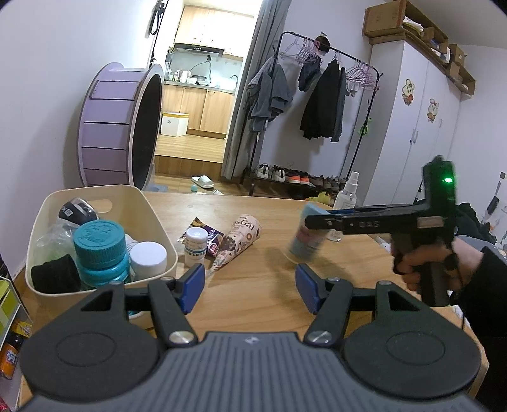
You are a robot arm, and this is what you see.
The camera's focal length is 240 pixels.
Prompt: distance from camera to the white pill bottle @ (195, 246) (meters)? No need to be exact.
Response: It's roughly 0.27 meters from the lens.

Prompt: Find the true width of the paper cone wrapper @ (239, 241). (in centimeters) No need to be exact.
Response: About 3 centimeters.

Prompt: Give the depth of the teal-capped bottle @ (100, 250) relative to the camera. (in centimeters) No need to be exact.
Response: It's about 14 centimeters away.

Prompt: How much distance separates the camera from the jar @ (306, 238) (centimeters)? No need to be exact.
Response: Maybe 29 centimeters.

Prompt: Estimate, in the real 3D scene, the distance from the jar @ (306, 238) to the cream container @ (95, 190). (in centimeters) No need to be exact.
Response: It's about 28 centimeters.

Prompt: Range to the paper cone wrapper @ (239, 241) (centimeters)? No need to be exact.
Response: I'd say 31 centimeters.

